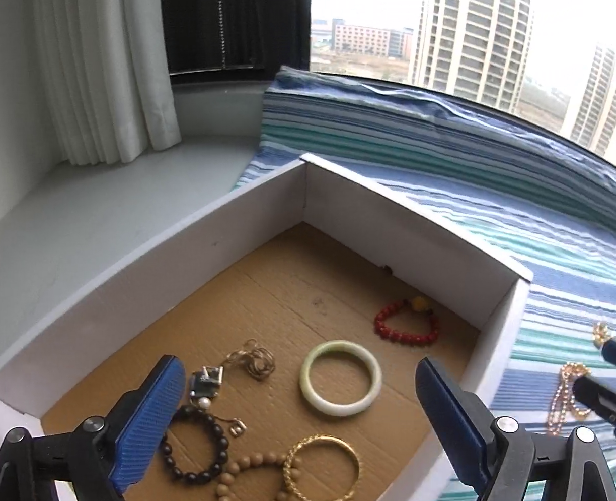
[request] how far away is the surface at x=289, y=135 from the camera in this shot
[reply] Somewhere near 61.7 cm.
[request] how far away is the surface at x=245, y=424 from the camera in this shot
[reply] Somewhere near 24.4 cm.
[request] how far away is the surface at x=537, y=233 from the camera in this shot
[reply] Somewhere near 48.0 cm.
